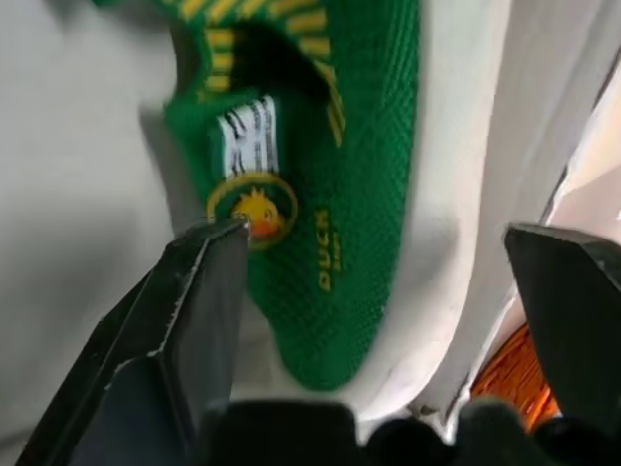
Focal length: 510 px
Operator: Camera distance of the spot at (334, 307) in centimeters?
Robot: 12.7 centimeters
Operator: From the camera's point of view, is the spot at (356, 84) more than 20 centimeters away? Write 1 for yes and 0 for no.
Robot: 0
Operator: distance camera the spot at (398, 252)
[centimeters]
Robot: 11.0 centimeters
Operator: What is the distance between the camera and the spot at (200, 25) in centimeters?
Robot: 9.8 centimeters
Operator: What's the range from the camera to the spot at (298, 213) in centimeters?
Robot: 12.7 centimeters
